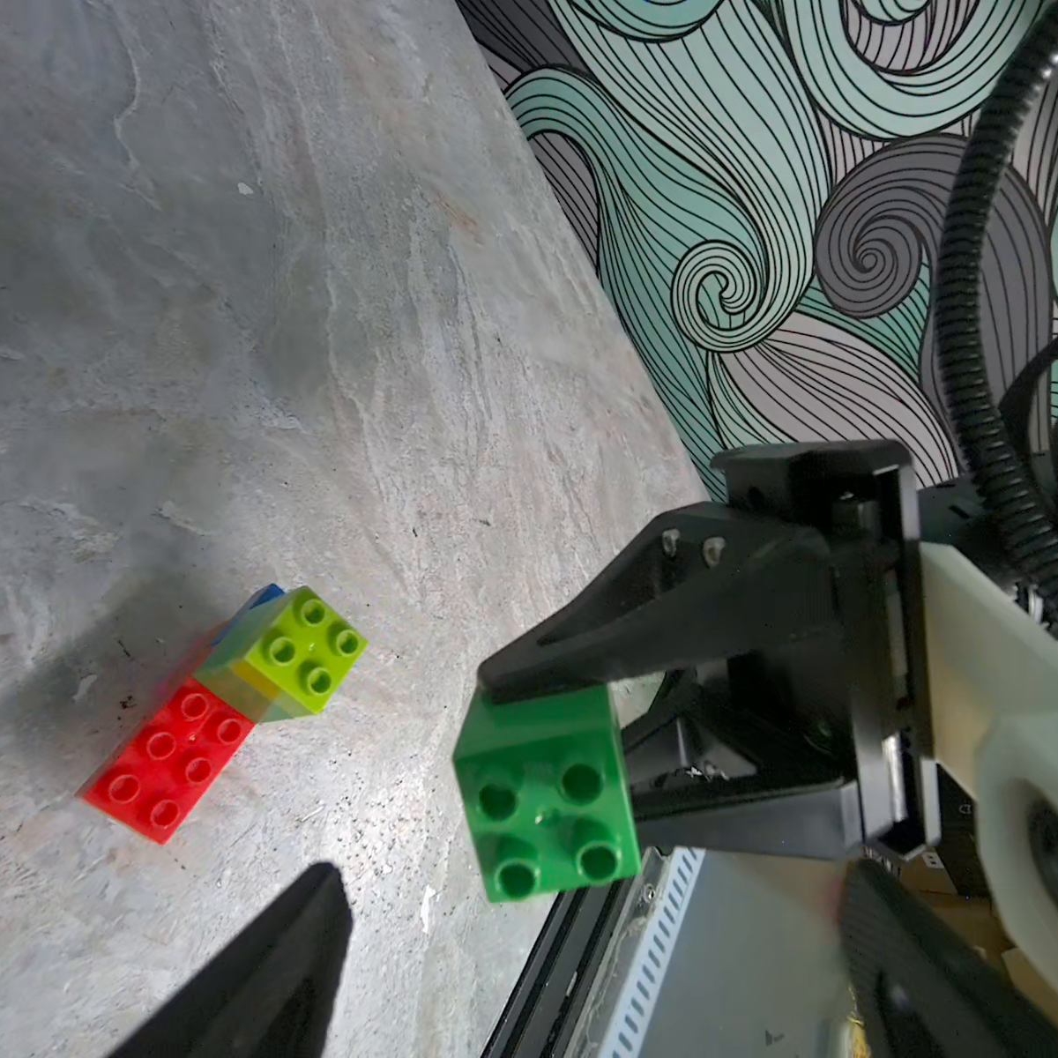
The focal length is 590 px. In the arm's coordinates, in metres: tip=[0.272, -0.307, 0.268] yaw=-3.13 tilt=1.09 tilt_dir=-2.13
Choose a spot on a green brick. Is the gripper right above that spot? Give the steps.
Green brick: pixel (547, 805)
Spot straight below the gripper: (465, 858)
Gap right in the image ~ 0.010 m
Gap up in the image ~ 0.009 m
Image right, in the arm's axes = (cos(yaw), sin(yaw)) = (cos(-3.13), sin(-3.13)) = (-1.000, -0.012)
Image up, in the arm's axes = (-sin(yaw), cos(yaw)) = (0.012, -1.000)
Move = gap right * image right + gap up * image up = 0.010 * (-1.000, -0.012) + 0.009 * (0.012, -1.000) = (-0.010, -0.009) m
Goal = tip + move = (0.272, -0.307) + (-0.010, -0.009) = (0.262, -0.316) m
Length of the move = sqrt((-0.010)**2 + (-0.009)**2) = 0.013 m
Lined up (within 0.02 m)? 0.013 < 0.02, so yes
